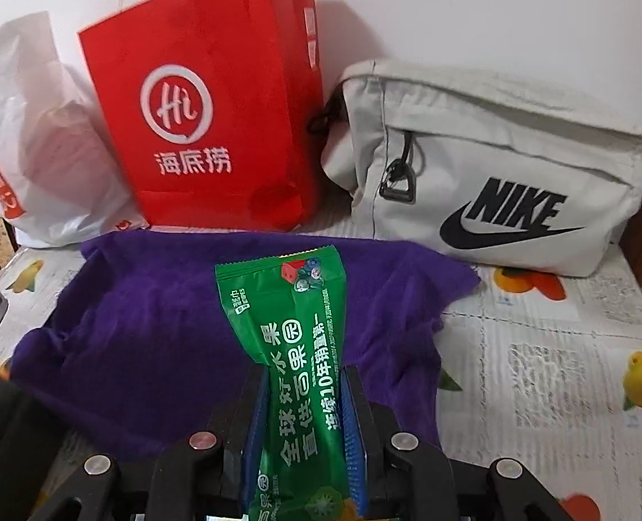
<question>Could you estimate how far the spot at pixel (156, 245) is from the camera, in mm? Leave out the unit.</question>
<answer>335</answer>
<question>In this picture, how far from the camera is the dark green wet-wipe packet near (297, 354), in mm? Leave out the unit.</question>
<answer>117</answer>
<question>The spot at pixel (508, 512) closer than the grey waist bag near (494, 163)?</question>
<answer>yes</answer>
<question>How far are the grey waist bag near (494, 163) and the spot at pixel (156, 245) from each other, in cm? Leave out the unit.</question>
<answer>33.3</answer>
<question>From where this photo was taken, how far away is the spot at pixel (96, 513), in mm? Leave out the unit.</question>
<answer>42</answer>
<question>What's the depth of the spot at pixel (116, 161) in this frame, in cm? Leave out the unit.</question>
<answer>39.7</answer>
